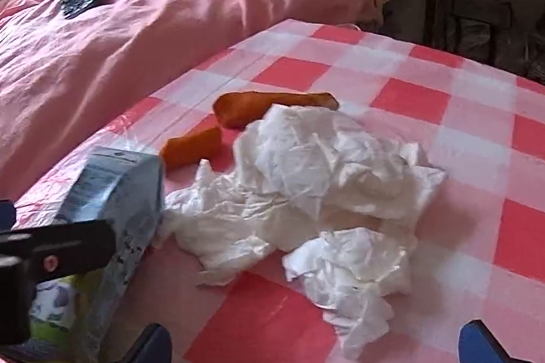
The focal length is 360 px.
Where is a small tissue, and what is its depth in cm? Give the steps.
Pixel: (348, 279)
Edge pixels: (323, 232), (390, 320)
Span in the image = √((390 − 323)² + (320 − 232)²) = 111 px
Actual span ≈ 4.9 cm
Distance = focal length × actual span ÷ span in the image = 360 × 4.9 ÷ 111 = 15.9 cm
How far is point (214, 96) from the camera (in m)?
0.291
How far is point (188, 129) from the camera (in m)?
0.262
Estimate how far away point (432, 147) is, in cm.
23.4
